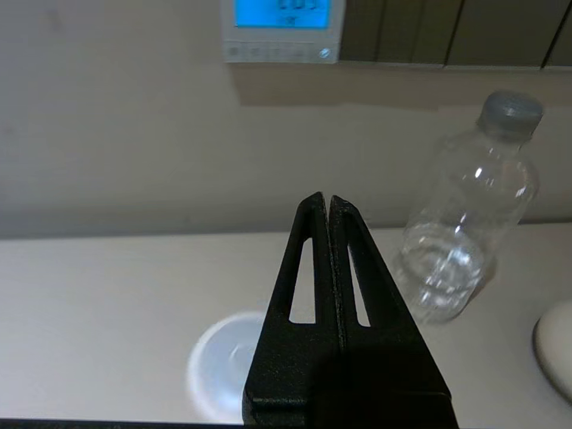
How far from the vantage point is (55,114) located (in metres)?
0.323

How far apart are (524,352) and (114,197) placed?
39.6cm

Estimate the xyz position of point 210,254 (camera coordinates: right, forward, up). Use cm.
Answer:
(-7.2, 37.1, -3.9)

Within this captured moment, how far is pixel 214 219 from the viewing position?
412 mm

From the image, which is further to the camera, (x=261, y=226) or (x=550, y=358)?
(x=261, y=226)

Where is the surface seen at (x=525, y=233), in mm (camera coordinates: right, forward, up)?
(258, 407, -21)

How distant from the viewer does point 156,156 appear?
0.356 meters

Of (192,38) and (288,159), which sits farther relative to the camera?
(288,159)

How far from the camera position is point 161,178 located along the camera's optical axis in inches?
14.67

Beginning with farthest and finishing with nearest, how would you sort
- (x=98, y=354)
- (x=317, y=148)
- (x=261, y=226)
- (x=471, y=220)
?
(x=261, y=226) → (x=317, y=148) → (x=98, y=354) → (x=471, y=220)

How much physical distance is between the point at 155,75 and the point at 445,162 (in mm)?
227

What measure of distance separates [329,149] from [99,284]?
0.787ft

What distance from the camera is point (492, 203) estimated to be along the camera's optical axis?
0.796ft

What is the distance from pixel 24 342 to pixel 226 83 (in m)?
0.258

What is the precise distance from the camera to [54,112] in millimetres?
321

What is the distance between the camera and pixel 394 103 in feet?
1.091

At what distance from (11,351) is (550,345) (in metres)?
0.411

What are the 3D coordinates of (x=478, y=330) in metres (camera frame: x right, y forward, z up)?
(0.164, 0.323, -0.099)

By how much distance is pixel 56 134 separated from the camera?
335mm

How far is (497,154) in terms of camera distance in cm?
22.6

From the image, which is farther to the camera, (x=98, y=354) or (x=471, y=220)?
(x=98, y=354)

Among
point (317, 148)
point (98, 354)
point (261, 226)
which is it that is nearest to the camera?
point (98, 354)

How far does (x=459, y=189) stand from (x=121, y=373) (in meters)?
0.273
